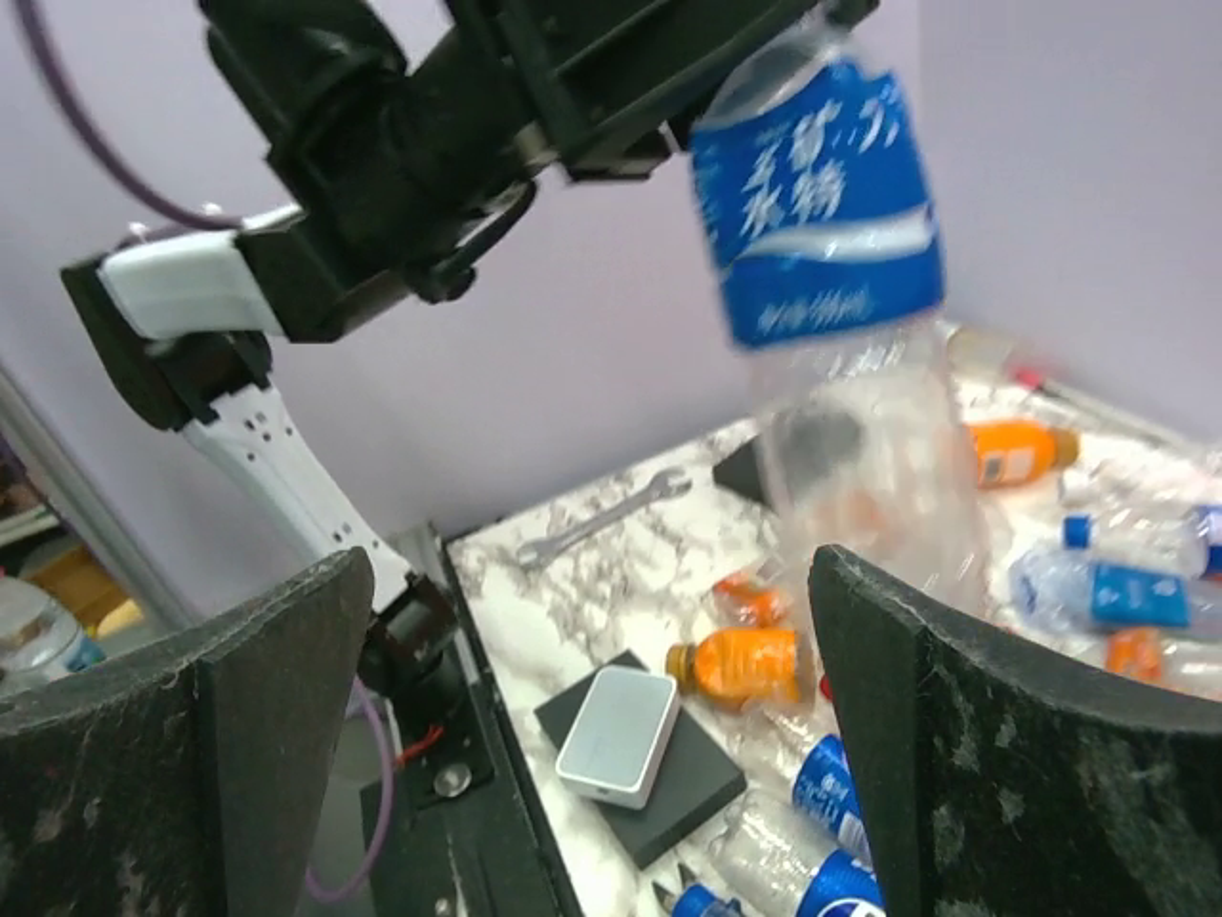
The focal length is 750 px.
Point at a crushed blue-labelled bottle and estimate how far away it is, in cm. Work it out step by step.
Location: (816, 209)
Edges: (737, 347), (941, 303)
Span in the image = sqrt((941 - 737)**2 + (347 - 303)**2) = 209 px
True span ~ 5.6 cm
Depth = focal length * true span / span in the image = 750 * 5.6 / 209 = 20.1 cm
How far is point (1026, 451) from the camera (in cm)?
73.3
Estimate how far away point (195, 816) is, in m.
0.088
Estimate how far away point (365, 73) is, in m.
0.274
